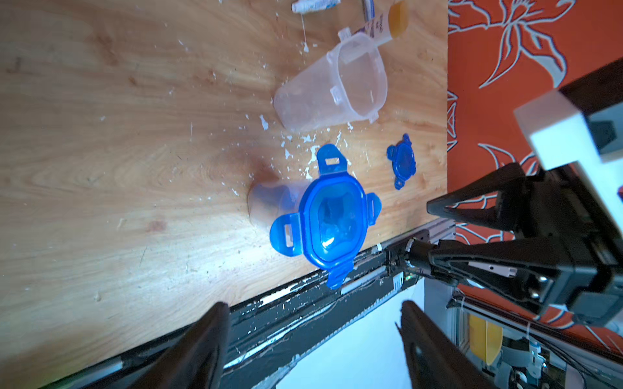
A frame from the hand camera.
Tell me the distance from the camera to the blue lid at (336, 214). [millimetres] 204 millimetres.
Is the closest approach of the TCP's axis to the blue lid at (336, 214) within 10 millimetres? Yes or no? No.
